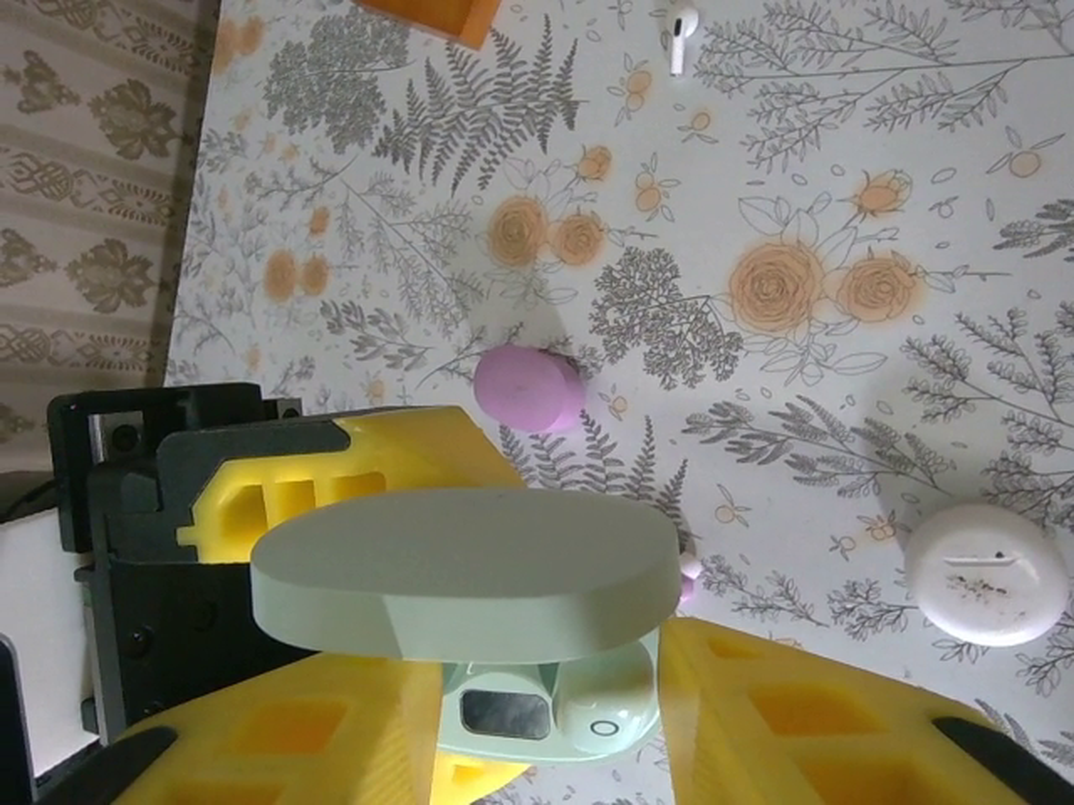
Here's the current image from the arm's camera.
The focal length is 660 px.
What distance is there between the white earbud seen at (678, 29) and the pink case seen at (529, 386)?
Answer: 182 mm
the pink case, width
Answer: 40 mm
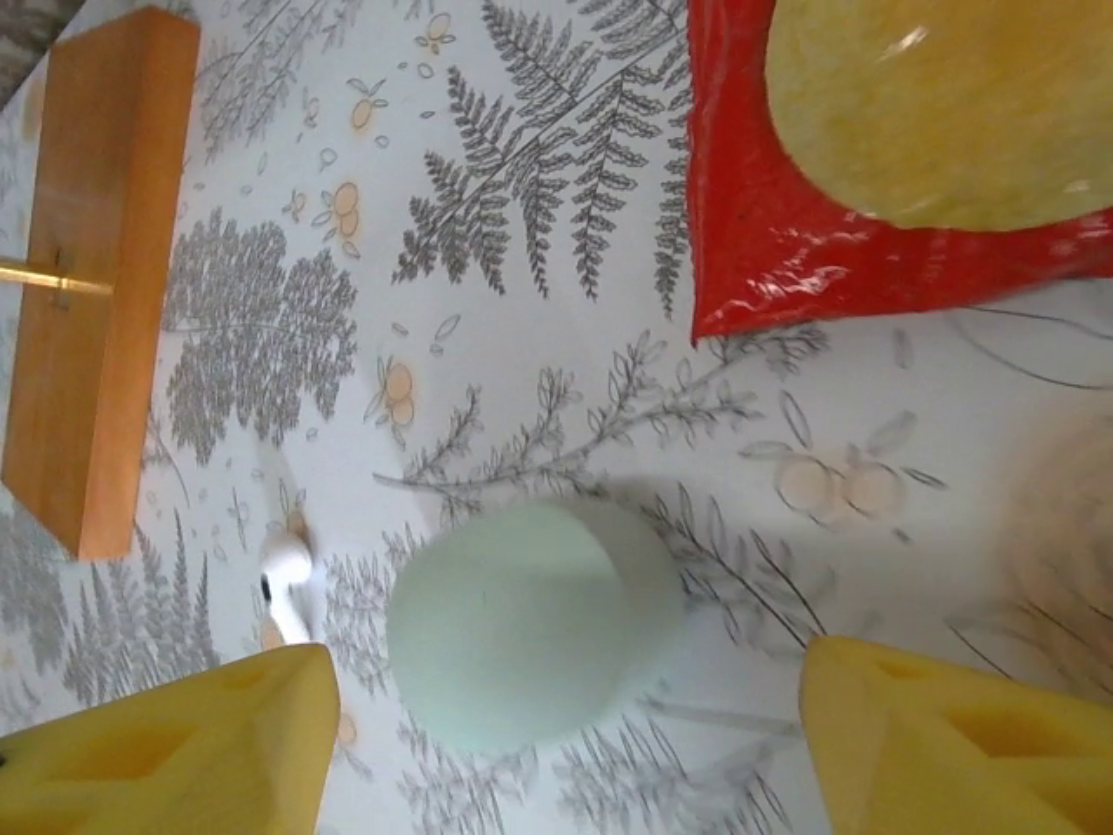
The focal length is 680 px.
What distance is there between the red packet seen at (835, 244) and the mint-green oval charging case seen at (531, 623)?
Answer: 75 mm
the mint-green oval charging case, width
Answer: 39 mm
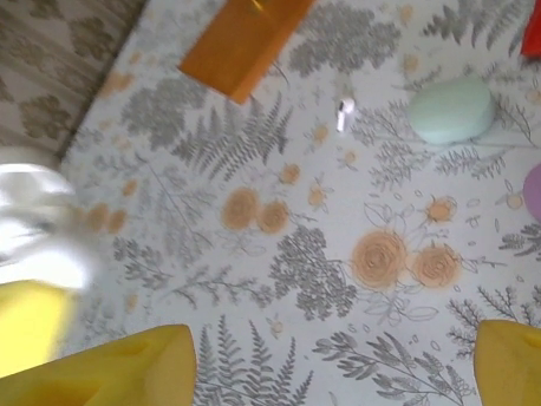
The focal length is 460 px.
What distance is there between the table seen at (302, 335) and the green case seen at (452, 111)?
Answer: 188 mm
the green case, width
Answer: 59 mm
